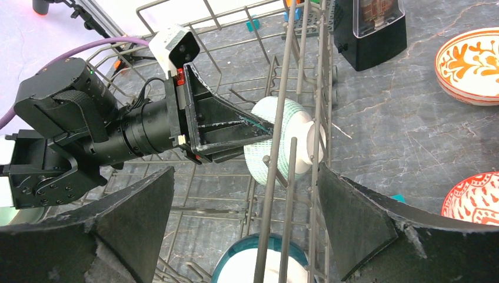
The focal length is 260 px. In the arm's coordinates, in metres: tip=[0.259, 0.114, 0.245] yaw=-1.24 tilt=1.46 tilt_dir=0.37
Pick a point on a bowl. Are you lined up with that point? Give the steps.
Bowl: pixel (466, 62)
Going straight down, the gripper lands at: (314, 244)
Error right in the picture ≈ 0.249 m
Error up in the picture ≈ 0.220 m
Picture right, in the arm's axes = (cos(yaw), sin(yaw)) = (cos(-1.24), sin(-1.24)) = (0.325, -0.946)
Picture up, in the arm's axes = (-sin(yaw), cos(yaw)) = (0.946, 0.325)
Move = error right * picture right + error up * picture up = 0.249 * (0.325, -0.946) + 0.220 * (0.946, 0.325) = (0.289, -0.164) m
New position = tip + move = (0.259, 0.114) + (0.289, -0.164) = (0.548, -0.050) m
Distance to move = sqrt(0.289^2 + (-0.164)^2) = 0.332 m
Lined up (within 0.02 m)? 0.332 >= 0.02, so no
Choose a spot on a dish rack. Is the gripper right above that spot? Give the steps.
Dish rack: pixel (259, 66)
Going straight down, the gripper lands at: (314, 244)
Error right in the picture ≈ -0.067 m
Error up in the picture ≈ 0.370 m
Picture right, in the arm's axes = (cos(yaw), sin(yaw)) = (cos(-1.24), sin(-1.24)) = (0.325, -0.946)
Picture up, in the arm's axes = (-sin(yaw), cos(yaw)) = (0.946, 0.325)
Move = error right * picture right + error up * picture up = -0.067 * (0.325, -0.946) + 0.370 * (0.946, 0.325) = (0.328, 0.184) m
New position = tip + move = (0.259, 0.114) + (0.328, 0.184) = (0.587, 0.298) m
Distance to move = sqrt(0.328^2 + 0.184^2) = 0.376 m
Lined up (within 0.02 m)? 0.376 >= 0.02, so no
